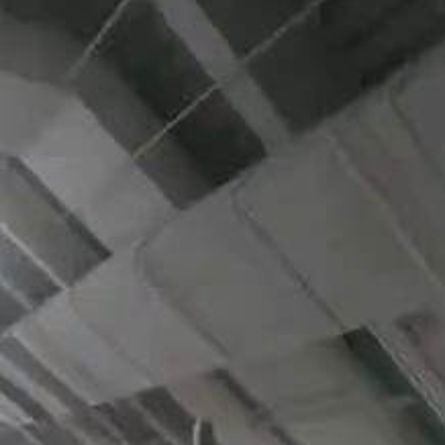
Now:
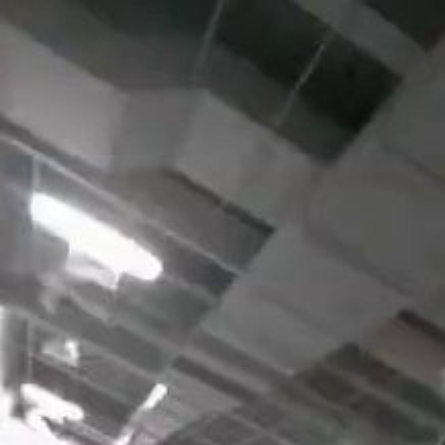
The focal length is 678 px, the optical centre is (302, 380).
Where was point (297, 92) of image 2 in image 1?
[166, 131]
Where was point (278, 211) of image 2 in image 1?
[120, 238]
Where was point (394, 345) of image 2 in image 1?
[203, 402]
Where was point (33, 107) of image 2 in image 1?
out of view
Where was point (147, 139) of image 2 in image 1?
[1, 124]
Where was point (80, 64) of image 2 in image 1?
out of view
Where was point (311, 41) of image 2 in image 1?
[194, 89]
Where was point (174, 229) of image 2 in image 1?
[6, 223]
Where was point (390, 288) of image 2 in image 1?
[212, 345]
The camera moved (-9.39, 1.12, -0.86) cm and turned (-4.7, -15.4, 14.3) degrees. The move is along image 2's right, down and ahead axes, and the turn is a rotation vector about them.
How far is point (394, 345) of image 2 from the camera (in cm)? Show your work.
Match in image 1: (203, 402)
Lens distortion: small
With the camera's turn undone = (203, 402) rotated by (4.7, 15.4, -14.3) degrees = (386, 348)
Parallax in x = 386 - 394 = -8 px, too small to triangulate
Depth ≈ 682.4 cm
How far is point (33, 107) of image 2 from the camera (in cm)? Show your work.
Match in image 1: out of view, so can't triangulate
Depth ≈ 515.7 cm
